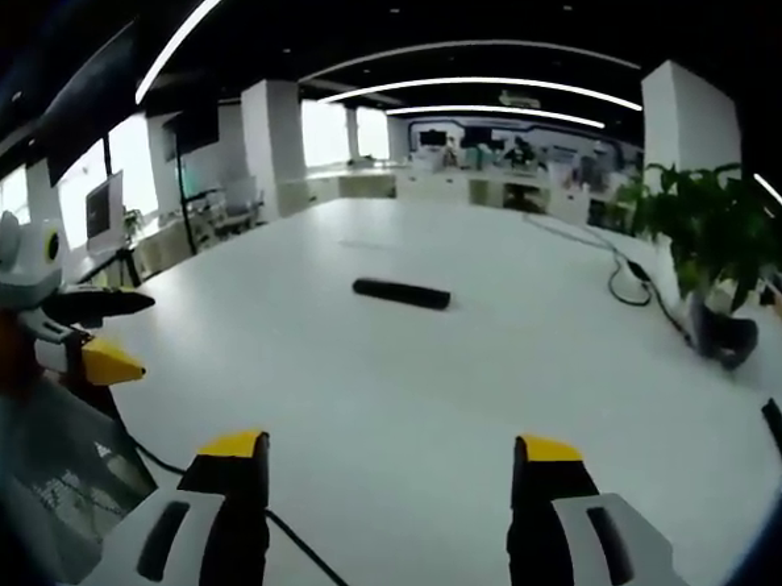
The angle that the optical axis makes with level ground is 29 deg.
